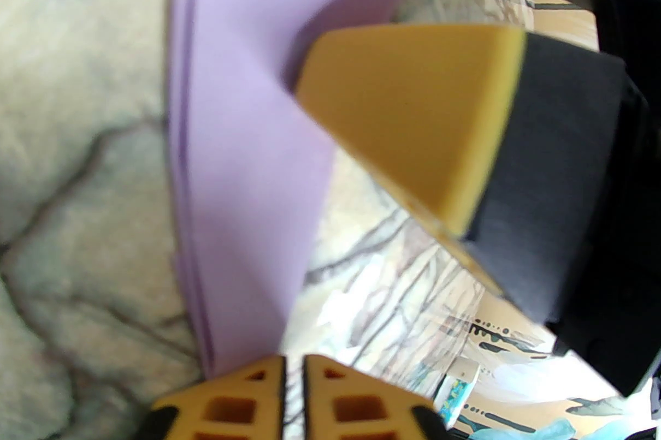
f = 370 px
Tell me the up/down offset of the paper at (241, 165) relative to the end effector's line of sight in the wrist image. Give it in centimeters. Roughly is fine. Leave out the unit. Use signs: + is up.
+6
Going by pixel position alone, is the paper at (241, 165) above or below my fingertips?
above
